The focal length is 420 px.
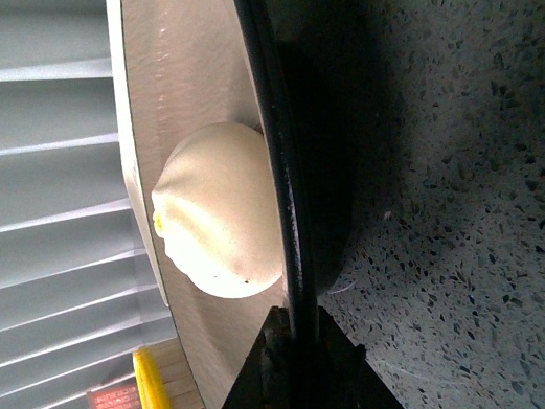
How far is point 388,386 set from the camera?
0.479ft

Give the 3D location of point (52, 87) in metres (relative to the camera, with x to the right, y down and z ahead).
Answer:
(-0.318, -0.170, 0.593)

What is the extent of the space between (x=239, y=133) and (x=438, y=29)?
0.070 metres

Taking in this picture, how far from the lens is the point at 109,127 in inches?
25.05

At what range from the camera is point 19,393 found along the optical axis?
1.015 meters

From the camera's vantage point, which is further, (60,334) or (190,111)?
(60,334)

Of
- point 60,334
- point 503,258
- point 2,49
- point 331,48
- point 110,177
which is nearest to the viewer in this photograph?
point 503,258

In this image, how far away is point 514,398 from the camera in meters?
0.101

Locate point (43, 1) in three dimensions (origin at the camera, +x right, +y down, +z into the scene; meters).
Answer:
(-0.286, -0.253, 0.514)

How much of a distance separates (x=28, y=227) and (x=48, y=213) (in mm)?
75

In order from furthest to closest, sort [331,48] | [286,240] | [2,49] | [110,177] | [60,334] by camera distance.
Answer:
[60,334] > [110,177] > [2,49] > [331,48] > [286,240]

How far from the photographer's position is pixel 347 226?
15.1 centimetres

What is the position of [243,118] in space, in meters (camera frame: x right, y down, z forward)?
(-0.013, -0.037, 0.182)

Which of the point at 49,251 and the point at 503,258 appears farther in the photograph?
the point at 49,251

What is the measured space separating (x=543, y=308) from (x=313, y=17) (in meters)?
0.113

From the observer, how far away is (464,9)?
96mm

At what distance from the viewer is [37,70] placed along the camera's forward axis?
1.725 ft

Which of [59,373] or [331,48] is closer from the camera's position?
[331,48]

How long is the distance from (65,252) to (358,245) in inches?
30.08

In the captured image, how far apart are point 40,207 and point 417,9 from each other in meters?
0.715

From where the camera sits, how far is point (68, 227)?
764 millimetres

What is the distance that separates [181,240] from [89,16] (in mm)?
515

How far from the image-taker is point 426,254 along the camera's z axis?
0.391 ft
